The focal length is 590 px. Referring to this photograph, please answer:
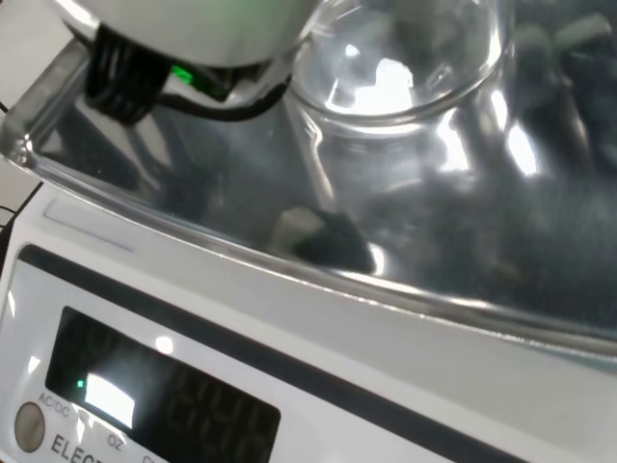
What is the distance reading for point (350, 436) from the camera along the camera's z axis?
0.132m

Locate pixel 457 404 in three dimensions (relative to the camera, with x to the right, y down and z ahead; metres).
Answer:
(0.031, 0.037, 0.127)

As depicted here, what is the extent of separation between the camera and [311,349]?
0.140m

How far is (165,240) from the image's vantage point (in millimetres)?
165

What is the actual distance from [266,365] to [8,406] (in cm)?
8.8

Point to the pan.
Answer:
[482, 261]

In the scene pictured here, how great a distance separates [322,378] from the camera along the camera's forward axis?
0.137m

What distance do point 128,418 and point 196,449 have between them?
2.2 centimetres

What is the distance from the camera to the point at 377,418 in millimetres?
131

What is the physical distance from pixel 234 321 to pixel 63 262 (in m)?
0.058

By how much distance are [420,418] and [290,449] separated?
1.24 inches

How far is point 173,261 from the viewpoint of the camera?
0.526 ft

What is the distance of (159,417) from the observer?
15.4cm

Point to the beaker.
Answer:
[385,88]

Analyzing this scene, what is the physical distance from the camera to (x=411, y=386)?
0.131 metres

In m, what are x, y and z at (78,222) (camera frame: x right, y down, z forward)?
(-0.068, -0.003, 0.173)
